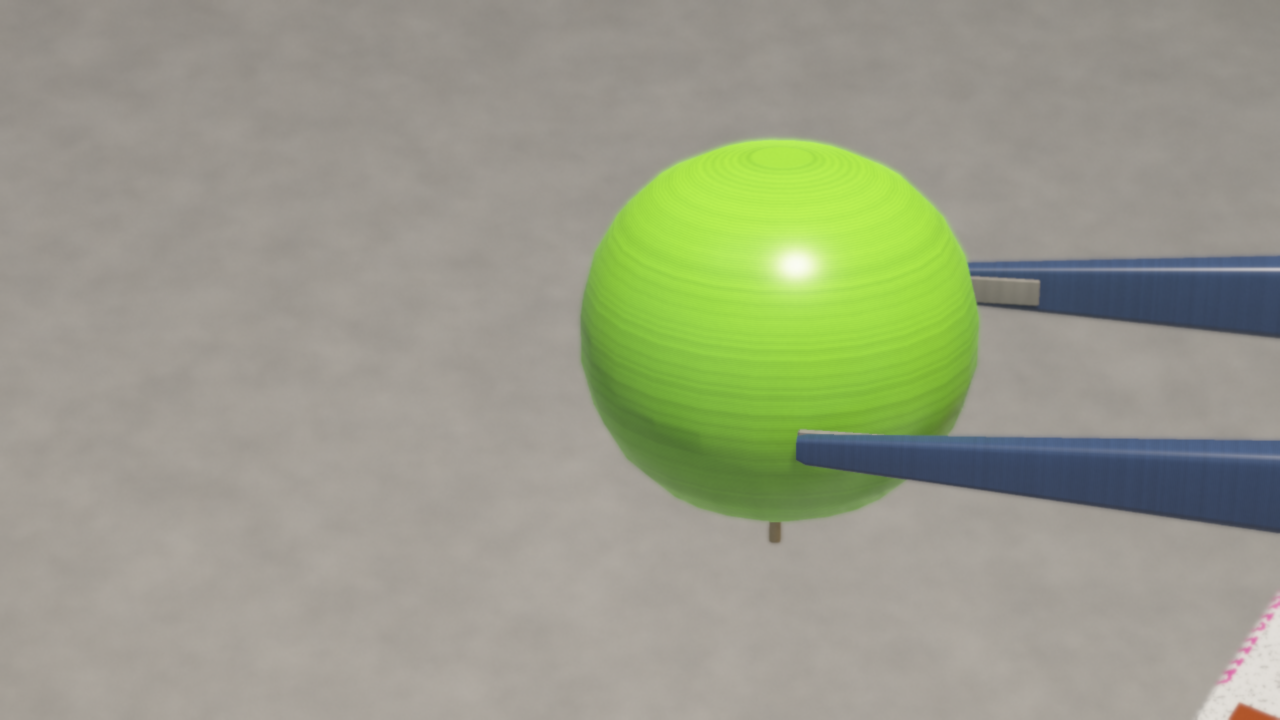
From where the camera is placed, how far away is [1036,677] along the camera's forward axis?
7.005 ft

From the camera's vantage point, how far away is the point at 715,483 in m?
0.503

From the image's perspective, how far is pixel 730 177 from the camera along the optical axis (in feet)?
1.656

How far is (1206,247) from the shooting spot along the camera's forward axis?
263.9cm

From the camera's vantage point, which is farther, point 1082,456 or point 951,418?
point 951,418

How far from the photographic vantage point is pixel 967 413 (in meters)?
2.411

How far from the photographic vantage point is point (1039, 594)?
7.270 ft

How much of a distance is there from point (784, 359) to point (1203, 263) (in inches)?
4.27

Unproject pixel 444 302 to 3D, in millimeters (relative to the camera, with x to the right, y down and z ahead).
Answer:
(-179, -53, 2524)

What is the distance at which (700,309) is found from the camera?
0.491 metres

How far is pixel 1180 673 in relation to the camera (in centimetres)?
214.4

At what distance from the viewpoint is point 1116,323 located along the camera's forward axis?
2530 mm

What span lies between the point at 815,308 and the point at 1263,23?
2.626 meters

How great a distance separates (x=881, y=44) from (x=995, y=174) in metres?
0.274

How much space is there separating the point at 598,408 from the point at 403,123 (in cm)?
228.5

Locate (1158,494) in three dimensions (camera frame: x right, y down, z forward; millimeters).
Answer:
(89, 23, 475)

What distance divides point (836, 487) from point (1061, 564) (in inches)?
69.97

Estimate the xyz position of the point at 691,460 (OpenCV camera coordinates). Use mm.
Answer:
(9, 18, 501)

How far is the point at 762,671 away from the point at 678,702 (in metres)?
0.075
